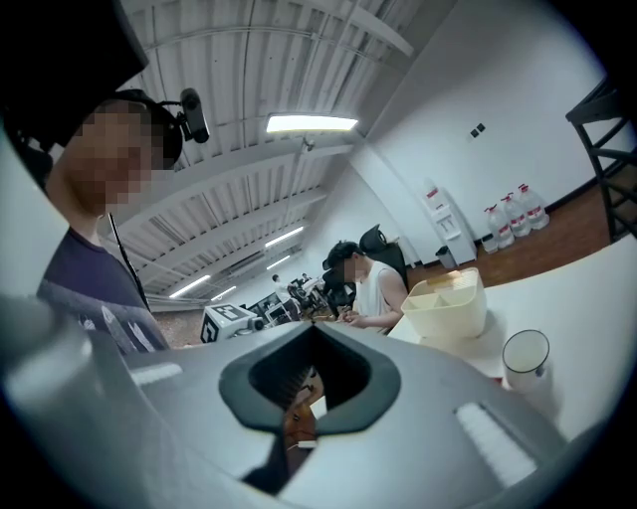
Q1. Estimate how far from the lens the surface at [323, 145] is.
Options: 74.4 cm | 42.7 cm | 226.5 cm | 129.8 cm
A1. 226.5 cm

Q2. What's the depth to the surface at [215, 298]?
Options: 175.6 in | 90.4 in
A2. 175.6 in

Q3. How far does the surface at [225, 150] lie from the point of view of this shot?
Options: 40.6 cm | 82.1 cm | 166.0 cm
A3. 166.0 cm

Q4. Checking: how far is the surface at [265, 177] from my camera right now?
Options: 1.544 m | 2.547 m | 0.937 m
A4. 2.547 m

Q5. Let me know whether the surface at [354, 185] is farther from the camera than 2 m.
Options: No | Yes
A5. Yes

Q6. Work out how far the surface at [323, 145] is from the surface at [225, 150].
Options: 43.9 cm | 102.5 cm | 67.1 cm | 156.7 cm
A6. 156.7 cm

